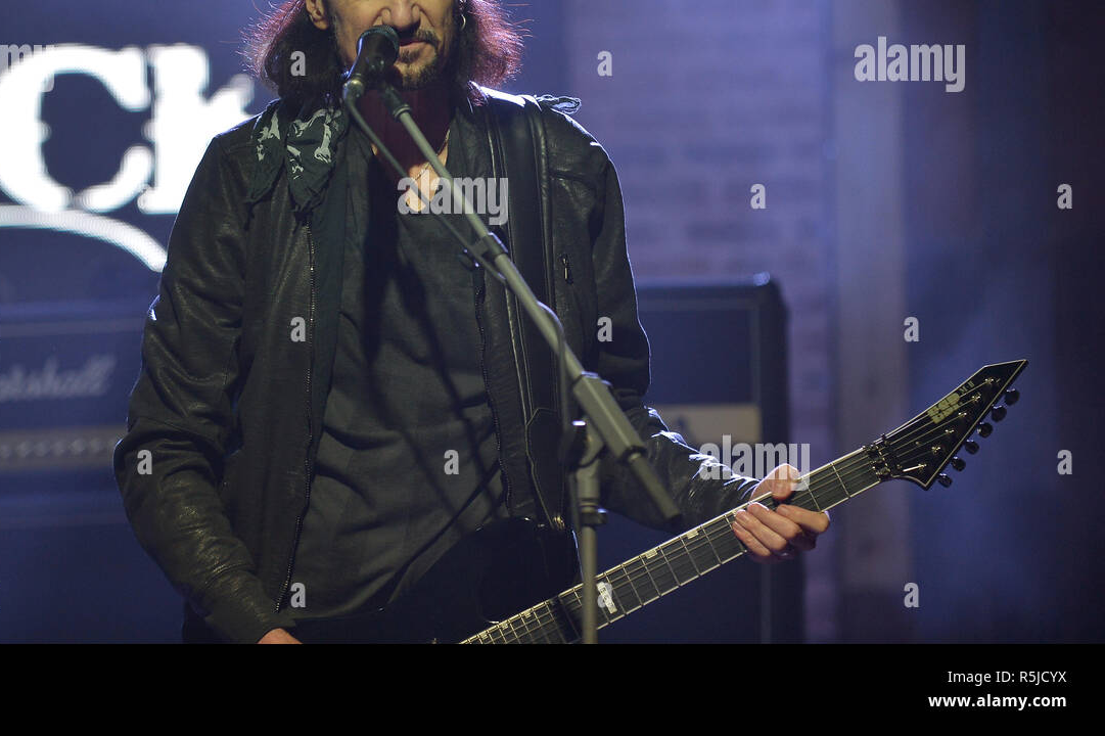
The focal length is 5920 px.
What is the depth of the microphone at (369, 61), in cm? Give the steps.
Edge pixels: (383, 25), (361, 96)
Physical size across the view ≈ 7.1 cm
Size in the image = √((383 − 361)² + (96 − 25)²) = 74 px
Distance = focal length × physical size ÷ size in the image = 5920 × 7.1 ÷ 74 = 568.0 cm
